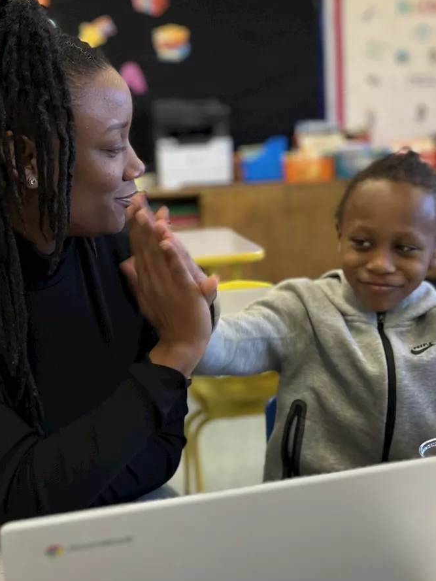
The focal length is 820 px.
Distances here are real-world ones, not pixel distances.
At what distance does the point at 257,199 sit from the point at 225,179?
8.9 inches

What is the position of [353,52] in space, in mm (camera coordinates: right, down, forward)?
(824, -1448, 4893)

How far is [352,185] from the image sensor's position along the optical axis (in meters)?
1.37

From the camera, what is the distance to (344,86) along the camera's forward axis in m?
4.92

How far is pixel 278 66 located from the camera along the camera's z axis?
189 inches

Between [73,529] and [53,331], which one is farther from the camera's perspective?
[53,331]

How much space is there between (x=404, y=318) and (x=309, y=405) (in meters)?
0.21

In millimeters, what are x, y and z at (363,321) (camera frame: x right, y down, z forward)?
(233, 48, 1318)

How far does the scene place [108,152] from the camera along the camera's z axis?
1.02m

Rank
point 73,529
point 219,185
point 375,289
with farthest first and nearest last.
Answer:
point 219,185, point 375,289, point 73,529

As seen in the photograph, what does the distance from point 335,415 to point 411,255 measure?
283mm

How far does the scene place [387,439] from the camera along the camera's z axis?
1302 mm

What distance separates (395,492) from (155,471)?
0.54m

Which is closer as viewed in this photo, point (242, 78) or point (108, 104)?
point (108, 104)

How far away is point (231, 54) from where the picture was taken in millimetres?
4723

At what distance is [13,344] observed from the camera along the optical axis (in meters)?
1.00

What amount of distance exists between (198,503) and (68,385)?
0.58m

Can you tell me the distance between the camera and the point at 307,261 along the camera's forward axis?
4610 millimetres

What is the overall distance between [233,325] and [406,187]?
1.16 ft

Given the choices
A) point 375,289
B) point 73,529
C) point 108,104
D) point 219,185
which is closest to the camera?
point 73,529

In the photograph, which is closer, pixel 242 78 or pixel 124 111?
pixel 124 111

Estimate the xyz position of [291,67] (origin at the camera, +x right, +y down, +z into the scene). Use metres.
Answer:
(0.44, -1.33, 4.82)

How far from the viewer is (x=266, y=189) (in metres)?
4.48
